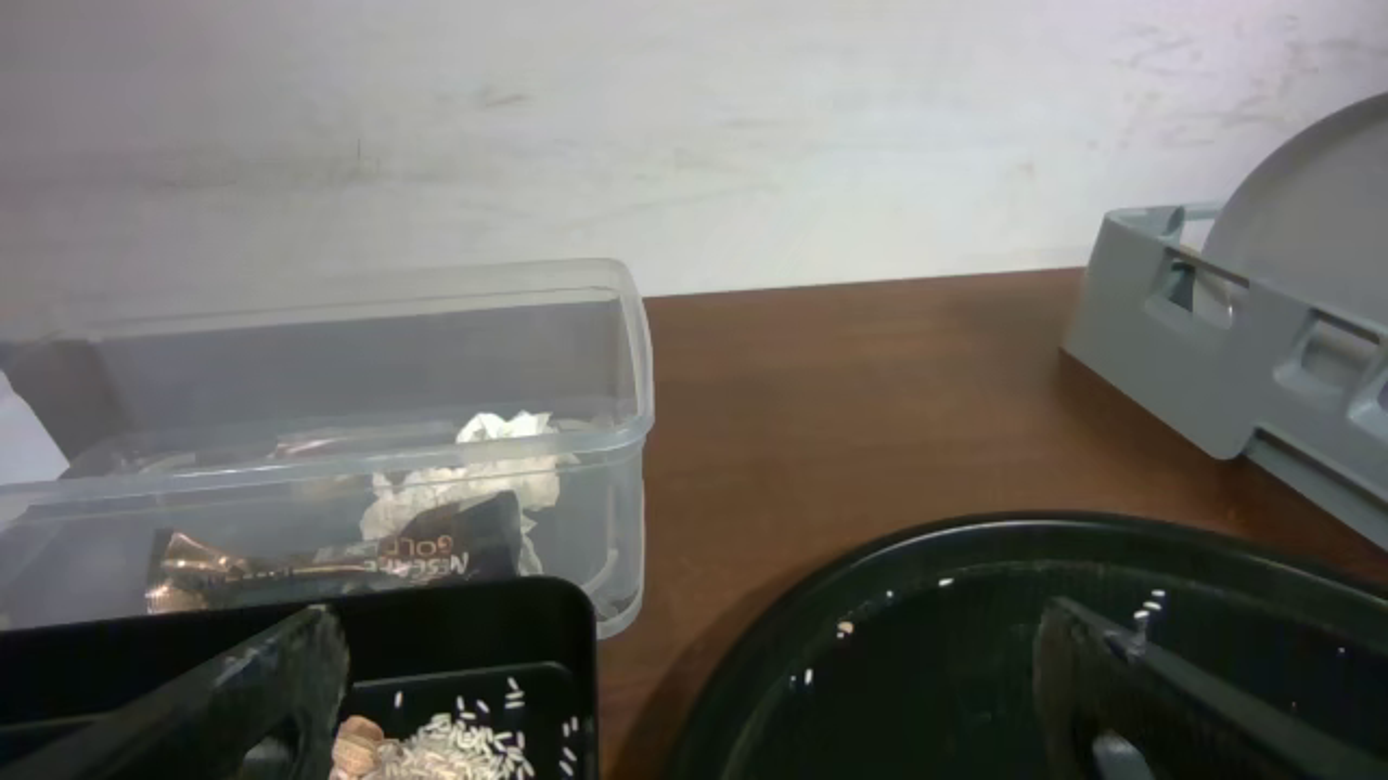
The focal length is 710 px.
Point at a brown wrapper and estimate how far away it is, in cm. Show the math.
Position in the image: (460, 542)
Endpoints: (150, 575), (518, 533)
Apparent size = sqrt((518 - 150)**2 + (575 - 533)**2) = 370 px
Real size ~ 15.2 cm
Depth = focal length * real size / apparent size = 710 * 15.2 / 370 = 29.2 cm
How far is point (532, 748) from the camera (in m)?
0.258
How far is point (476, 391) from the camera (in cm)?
43.9
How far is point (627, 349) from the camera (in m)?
0.336
